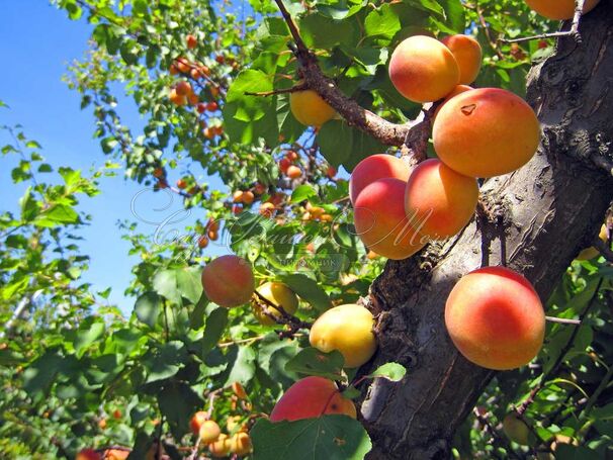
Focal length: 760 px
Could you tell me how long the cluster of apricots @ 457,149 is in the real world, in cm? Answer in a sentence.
Measured along its longest side, the cluster of apricots @ 457,149 is about 11.0 cm.

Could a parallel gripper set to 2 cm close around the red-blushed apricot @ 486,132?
No.

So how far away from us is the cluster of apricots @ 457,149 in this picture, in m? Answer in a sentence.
The distance from the camera to the cluster of apricots @ 457,149 is 0.358 m.

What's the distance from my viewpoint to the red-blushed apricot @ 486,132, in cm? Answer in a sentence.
The red-blushed apricot @ 486,132 appears at a camera distance of 35.1 cm.

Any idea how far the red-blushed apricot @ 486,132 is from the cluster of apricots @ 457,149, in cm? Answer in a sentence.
The straight-line distance between the red-blushed apricot @ 486,132 and the cluster of apricots @ 457,149 is 1.5 cm.

